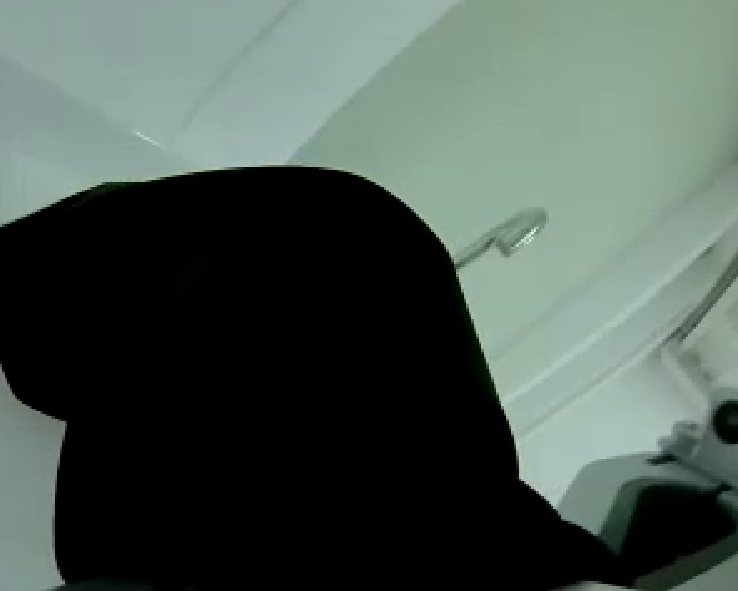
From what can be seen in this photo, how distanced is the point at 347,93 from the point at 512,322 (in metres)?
1.26

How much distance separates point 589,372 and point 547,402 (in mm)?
358

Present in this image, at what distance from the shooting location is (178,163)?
10.82 inches

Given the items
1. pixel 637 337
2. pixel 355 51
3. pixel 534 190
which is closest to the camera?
pixel 355 51

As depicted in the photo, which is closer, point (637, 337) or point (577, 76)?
point (577, 76)

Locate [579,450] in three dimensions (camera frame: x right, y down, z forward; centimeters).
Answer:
(164.1, 110.6, 258.7)

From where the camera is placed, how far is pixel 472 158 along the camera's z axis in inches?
26.46

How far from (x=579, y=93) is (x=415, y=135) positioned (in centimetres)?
39.1

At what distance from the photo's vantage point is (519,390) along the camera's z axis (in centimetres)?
161.0

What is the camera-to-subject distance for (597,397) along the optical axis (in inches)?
104.74

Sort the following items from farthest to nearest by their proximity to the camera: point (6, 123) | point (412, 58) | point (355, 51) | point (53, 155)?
1. point (412, 58)
2. point (355, 51)
3. point (53, 155)
4. point (6, 123)

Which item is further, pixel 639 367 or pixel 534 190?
pixel 639 367

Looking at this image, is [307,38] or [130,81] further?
[307,38]

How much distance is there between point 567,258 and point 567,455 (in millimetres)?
2063

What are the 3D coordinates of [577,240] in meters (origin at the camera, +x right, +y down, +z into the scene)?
(0.659, -0.187, 1.166)

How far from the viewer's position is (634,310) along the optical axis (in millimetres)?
1594

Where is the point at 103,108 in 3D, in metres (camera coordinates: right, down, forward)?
(-0.182, -0.143, 0.223)

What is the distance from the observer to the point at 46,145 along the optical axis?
183 millimetres

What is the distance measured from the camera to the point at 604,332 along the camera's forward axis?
1.57 metres

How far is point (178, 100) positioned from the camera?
0.829 feet

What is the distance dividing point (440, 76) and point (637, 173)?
884 mm

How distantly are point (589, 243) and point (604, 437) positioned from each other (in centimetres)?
210.4

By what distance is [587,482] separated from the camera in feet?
0.42
